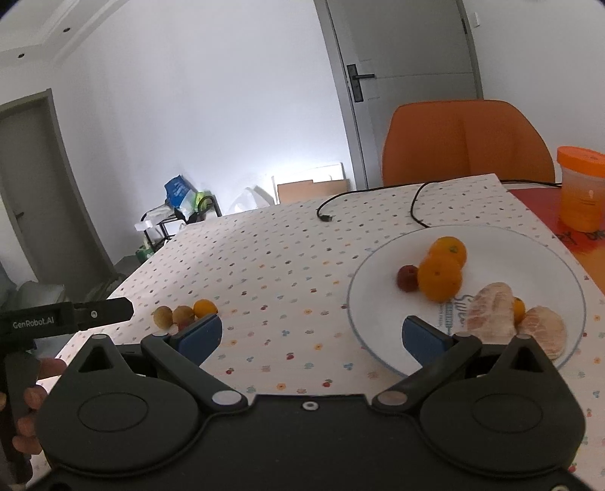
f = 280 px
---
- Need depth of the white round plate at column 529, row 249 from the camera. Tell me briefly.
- Approximately 21.6 cm.
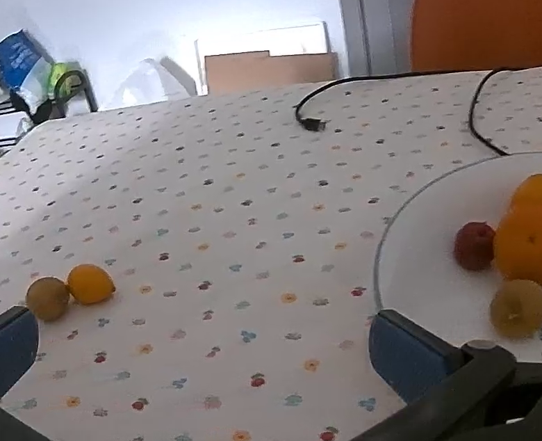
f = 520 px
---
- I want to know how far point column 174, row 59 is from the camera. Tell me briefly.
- 178.2 cm.
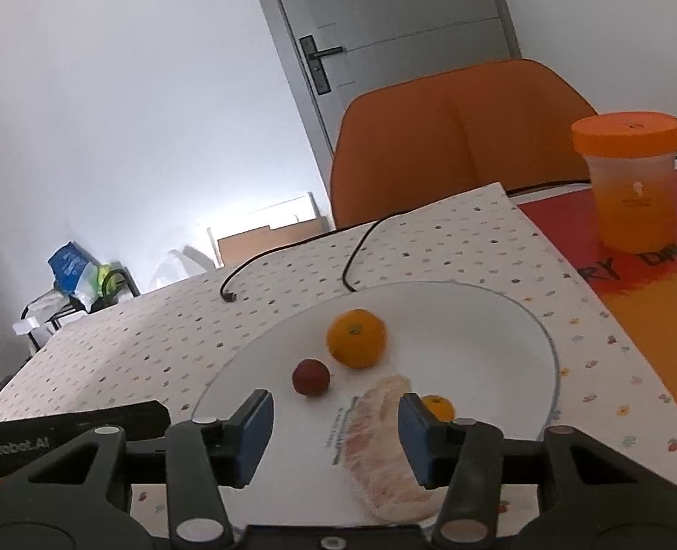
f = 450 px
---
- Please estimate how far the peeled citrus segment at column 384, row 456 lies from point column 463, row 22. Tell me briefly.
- ~166.7 cm
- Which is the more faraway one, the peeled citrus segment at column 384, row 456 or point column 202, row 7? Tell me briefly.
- Looks like point column 202, row 7.
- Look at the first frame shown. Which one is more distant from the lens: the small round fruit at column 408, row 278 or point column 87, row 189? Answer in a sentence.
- I think point column 87, row 189.
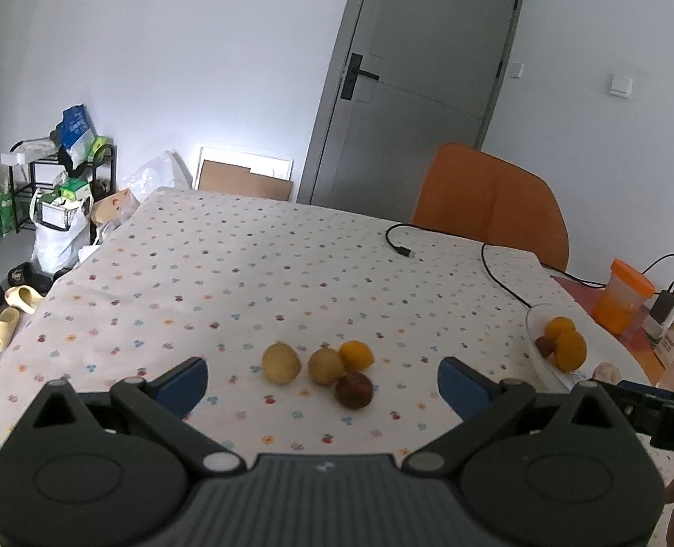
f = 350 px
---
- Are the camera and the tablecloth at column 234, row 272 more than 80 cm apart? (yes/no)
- no
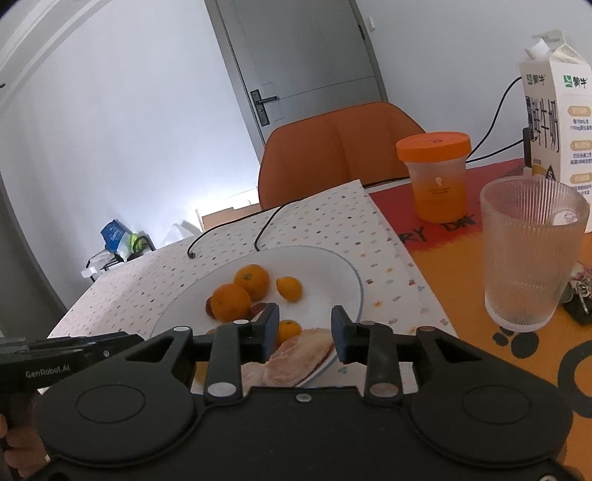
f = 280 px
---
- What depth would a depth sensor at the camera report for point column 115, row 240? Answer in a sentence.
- It's roughly 161.9 cm from the lens.
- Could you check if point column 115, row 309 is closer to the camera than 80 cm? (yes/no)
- yes
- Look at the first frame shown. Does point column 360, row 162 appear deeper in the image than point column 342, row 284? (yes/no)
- yes
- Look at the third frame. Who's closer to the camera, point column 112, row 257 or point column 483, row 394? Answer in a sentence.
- It looks like point column 483, row 394 is nearer.
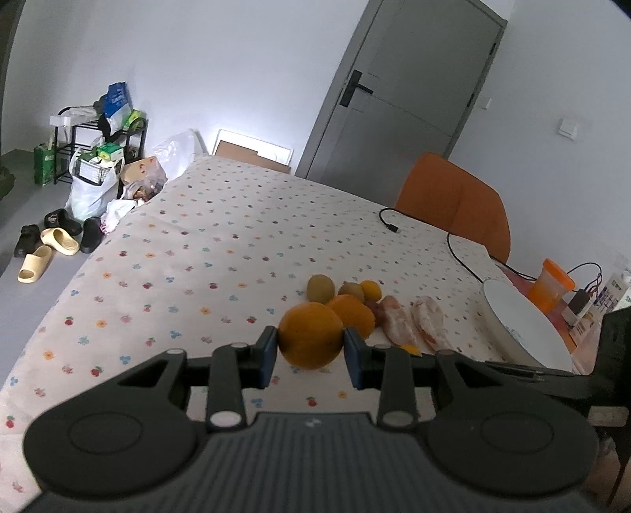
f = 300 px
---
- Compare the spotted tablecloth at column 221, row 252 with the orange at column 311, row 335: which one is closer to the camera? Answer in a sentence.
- Pretty sure it's the orange.
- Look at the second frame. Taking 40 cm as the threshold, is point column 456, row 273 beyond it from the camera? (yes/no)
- no
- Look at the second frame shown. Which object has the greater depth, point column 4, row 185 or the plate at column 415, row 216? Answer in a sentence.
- I think point column 4, row 185.
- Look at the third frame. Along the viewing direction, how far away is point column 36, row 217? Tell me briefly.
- 182.6 cm from the camera.
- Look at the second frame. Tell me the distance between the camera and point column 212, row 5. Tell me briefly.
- Roughly 164.8 cm.
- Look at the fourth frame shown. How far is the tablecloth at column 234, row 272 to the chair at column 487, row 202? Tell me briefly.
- ~67.6 cm
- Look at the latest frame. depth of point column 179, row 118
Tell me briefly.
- Depth: 144.9 cm.
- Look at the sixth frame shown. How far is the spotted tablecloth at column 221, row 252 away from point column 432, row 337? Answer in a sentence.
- They're about 22.5 cm apart.
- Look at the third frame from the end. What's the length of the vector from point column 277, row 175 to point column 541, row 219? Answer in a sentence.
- It's about 123.1 cm.
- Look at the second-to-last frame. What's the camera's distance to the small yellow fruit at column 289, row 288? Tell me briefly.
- Somewhere near 26.2 cm.
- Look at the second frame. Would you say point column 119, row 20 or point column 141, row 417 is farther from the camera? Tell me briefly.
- Farther: point column 119, row 20
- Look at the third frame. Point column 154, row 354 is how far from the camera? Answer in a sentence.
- It's about 42.3 cm away.
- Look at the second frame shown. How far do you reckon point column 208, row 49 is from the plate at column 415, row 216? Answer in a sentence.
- My estimate is 161.7 cm.
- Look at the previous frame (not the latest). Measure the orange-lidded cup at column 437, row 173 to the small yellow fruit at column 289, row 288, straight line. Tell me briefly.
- Approximately 21.6 cm.
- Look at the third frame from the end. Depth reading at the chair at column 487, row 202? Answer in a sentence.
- I'd say 78.9 cm.
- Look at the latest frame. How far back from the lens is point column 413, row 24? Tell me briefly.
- Roughly 120.7 cm from the viewpoint.
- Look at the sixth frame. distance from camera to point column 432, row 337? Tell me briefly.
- Approximately 27.0 cm.
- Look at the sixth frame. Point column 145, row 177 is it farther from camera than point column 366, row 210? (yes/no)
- yes
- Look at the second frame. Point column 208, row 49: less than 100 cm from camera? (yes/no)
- no
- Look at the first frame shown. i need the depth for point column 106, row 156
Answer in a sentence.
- The depth is 187.2 cm.
